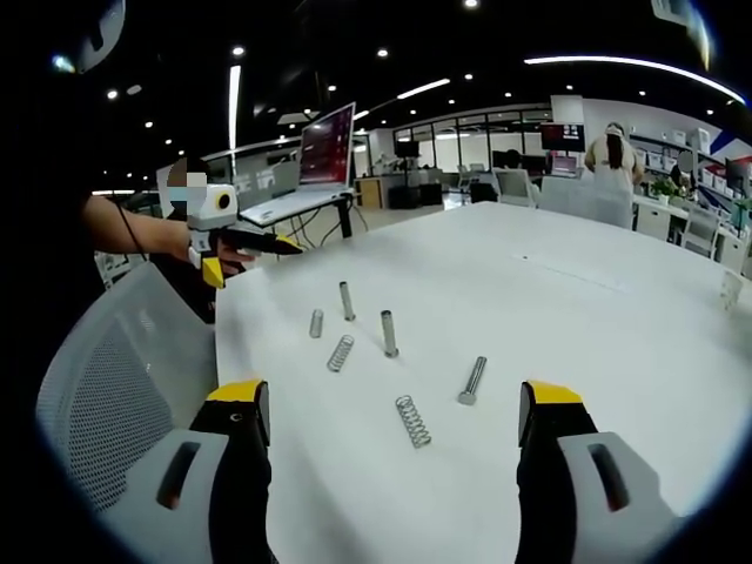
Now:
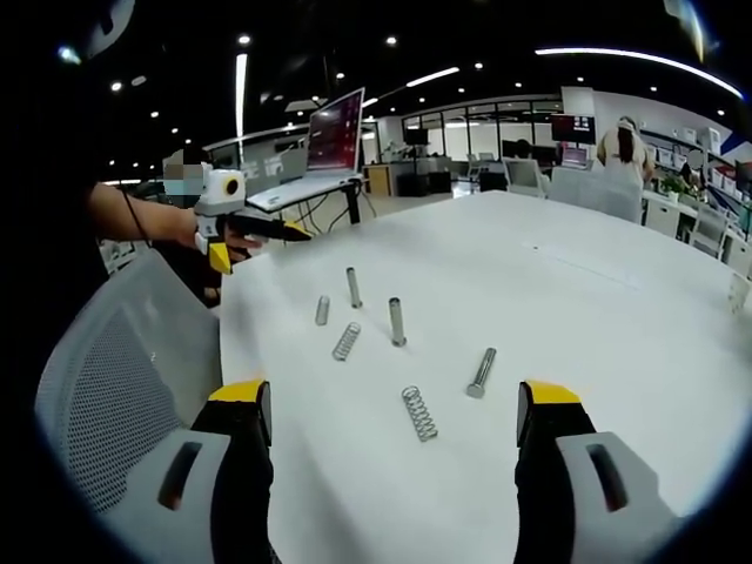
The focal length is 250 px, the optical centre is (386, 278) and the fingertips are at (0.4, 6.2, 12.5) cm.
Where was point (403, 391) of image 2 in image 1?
[397, 400]
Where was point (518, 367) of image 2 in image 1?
[508, 374]
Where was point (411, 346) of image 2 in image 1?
[403, 356]
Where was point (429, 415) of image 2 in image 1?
[422, 422]
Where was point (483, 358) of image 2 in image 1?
[474, 367]
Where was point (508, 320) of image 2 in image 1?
[498, 329]
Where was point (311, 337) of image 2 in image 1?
[305, 350]
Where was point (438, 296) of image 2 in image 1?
[429, 308]
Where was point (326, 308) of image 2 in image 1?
[319, 321]
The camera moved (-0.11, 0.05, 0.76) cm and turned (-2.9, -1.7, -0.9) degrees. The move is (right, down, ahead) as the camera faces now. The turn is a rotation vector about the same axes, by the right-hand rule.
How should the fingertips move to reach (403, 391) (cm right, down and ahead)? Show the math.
Match in image 1: (397, 400)
Lens distortion: small
Without the rotation = (397, 400) rotated by (2.9, 1.7, 0.9) degrees = (402, 385)
Disparity in y = 385 - 391 = -6 px, too small to triangulate
Estimated depth: about 21.4 cm
Right of the camera: about 1.6 cm
Down from the camera: about 10.5 cm
Offset = (right, down, depth) - fingertips = (1.6, 10.5, 21.4) - (0.4, 6.2, 12.5) = (1.2, 4.3, 8.9) cm
Between the fingers? no
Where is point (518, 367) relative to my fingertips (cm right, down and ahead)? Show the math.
Match in image 1: (508, 374)
Lens distortion: too large to triangulate
Estimated depth: about 21.6 cm
Right of the camera: about 13.4 cm
Down from the camera: about 9.0 cm
Offset = (right, down, depth) - fingertips = (13.4, 9.0, 21.6) - (0.4, 6.2, 12.5) = (13.0, 2.8, 9.1) cm
Between the fingers? no
